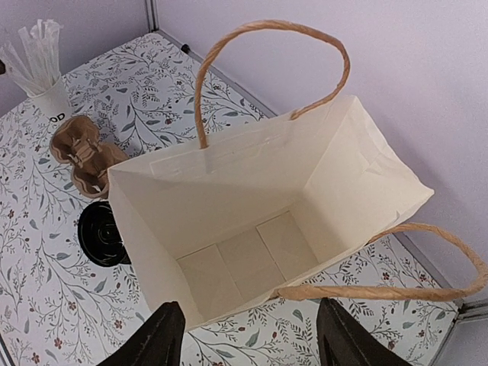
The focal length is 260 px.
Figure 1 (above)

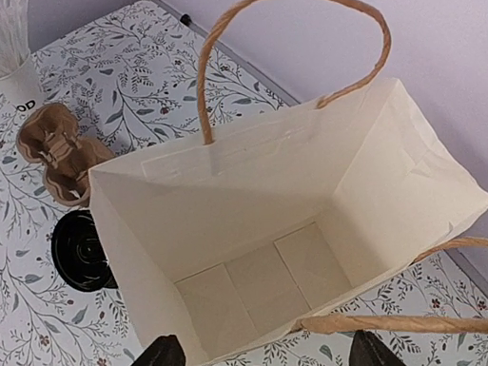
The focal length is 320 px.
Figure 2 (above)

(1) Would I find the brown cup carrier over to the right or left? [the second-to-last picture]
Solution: left
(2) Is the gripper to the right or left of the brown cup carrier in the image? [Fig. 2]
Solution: right
